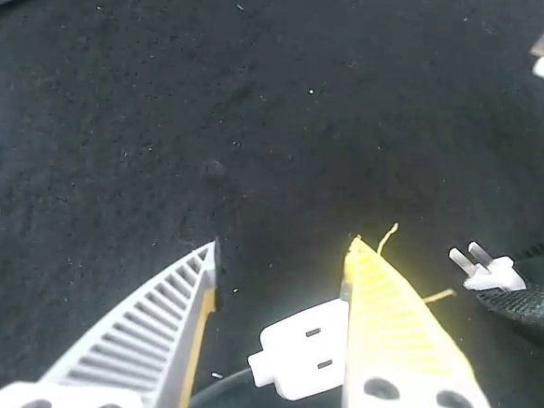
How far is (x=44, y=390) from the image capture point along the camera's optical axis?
0.07 m

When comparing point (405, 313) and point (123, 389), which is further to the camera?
point (405, 313)

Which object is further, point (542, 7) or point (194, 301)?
point (542, 7)

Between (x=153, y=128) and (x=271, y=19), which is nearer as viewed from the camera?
(x=153, y=128)

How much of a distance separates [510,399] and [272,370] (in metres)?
0.11

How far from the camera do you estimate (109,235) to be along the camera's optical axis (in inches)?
7.12

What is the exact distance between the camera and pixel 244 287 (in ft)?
0.61

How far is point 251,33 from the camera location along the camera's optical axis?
0.802 feet

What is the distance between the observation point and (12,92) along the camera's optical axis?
0.640ft

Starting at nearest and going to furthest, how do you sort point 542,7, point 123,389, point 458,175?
point 123,389
point 458,175
point 542,7

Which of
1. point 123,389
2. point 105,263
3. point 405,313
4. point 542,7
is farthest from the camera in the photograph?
point 542,7

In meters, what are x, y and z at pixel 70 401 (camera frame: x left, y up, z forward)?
(0.033, -0.032, 0.069)

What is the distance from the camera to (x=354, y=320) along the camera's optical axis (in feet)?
0.32

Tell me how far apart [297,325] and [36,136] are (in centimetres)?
14.2

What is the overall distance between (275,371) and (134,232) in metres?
0.08

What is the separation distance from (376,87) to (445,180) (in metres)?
0.07

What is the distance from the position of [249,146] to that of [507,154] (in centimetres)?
15.3

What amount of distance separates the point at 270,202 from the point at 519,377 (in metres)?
0.14

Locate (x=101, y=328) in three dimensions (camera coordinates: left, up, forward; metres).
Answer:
(0.036, -0.026, 0.089)

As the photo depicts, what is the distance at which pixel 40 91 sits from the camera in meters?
0.20

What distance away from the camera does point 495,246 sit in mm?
223

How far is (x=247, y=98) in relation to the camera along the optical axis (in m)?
0.23

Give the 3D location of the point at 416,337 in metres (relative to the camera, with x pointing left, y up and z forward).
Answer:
(-0.030, -0.027, 0.089)
